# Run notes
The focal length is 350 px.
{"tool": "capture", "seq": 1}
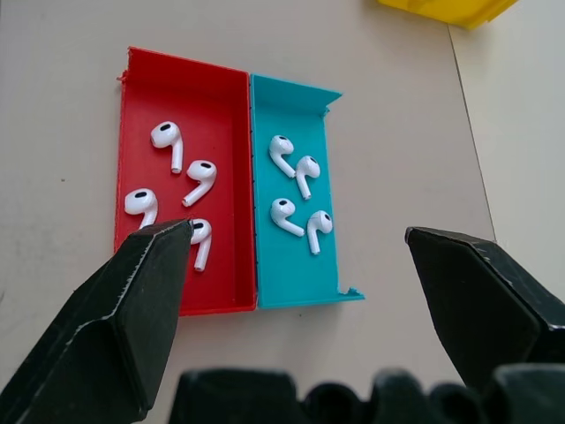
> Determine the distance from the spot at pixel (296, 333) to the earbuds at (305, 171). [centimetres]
11.3 centimetres
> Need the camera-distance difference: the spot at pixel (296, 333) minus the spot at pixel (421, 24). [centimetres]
-14.3 centimetres
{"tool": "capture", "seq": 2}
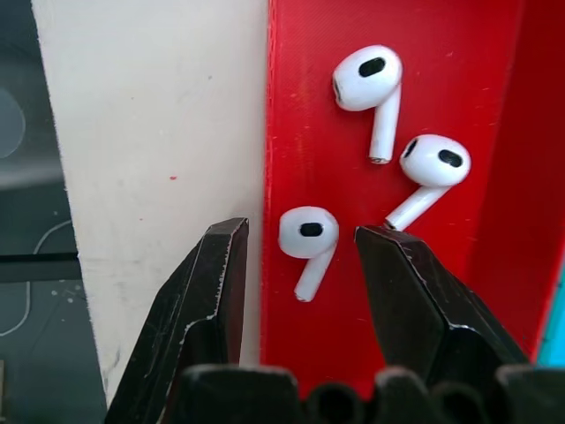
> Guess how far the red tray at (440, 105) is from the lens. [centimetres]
10.6 centimetres
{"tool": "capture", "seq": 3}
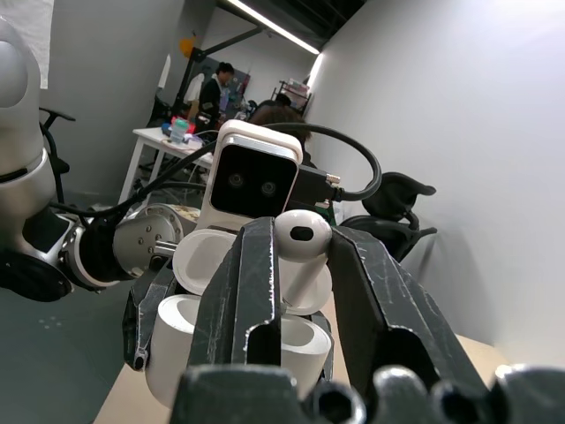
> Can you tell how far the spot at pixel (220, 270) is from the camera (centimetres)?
7.1 centimetres
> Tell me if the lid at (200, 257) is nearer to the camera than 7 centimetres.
no
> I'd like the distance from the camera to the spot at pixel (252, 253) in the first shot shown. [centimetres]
19.9 centimetres
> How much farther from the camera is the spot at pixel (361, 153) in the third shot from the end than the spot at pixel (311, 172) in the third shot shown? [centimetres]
11.0 centimetres
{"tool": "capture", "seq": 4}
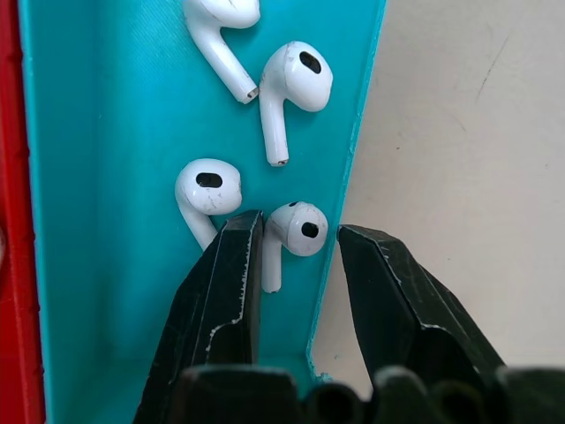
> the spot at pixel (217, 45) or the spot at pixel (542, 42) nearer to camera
the spot at pixel (217, 45)
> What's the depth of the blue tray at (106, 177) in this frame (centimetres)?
9.3 centimetres
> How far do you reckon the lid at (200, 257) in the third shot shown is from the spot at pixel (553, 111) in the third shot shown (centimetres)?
116.9 centimetres
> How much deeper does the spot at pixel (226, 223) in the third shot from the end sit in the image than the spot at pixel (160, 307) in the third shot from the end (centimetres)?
4.4 centimetres
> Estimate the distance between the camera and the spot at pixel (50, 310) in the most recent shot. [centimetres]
7.3 centimetres
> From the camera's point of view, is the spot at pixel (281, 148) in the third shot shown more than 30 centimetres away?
no
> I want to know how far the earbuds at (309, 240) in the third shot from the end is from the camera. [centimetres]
9.9 centimetres
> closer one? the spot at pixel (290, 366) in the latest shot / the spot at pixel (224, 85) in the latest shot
the spot at pixel (224, 85) in the latest shot
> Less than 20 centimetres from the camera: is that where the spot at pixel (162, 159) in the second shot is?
yes
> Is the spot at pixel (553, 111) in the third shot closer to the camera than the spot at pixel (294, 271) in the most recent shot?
no
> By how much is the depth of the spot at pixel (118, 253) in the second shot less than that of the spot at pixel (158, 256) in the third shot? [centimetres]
3.5 centimetres
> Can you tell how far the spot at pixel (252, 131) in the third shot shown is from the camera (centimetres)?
17.8 centimetres
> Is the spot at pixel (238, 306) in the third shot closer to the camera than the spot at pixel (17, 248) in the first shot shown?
yes
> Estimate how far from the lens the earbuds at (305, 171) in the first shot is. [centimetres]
25.5 centimetres
